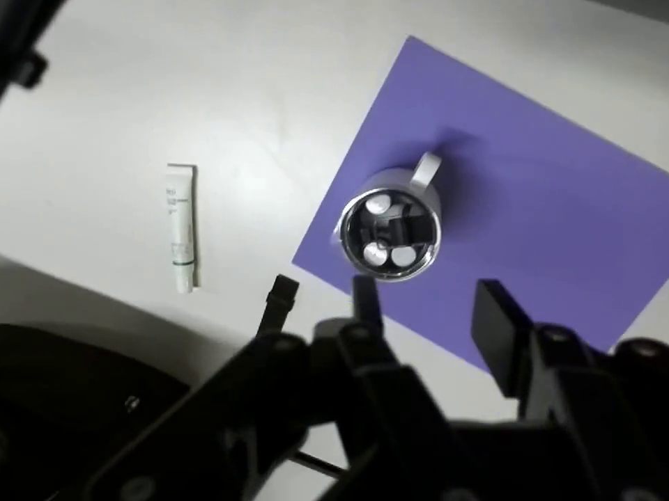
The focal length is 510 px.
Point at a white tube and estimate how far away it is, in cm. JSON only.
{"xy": [180, 172], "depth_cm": 54.7}
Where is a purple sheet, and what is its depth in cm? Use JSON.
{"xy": [573, 221], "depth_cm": 49.1}
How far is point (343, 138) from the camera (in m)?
0.510
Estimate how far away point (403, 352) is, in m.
0.571
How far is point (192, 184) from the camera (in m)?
0.556
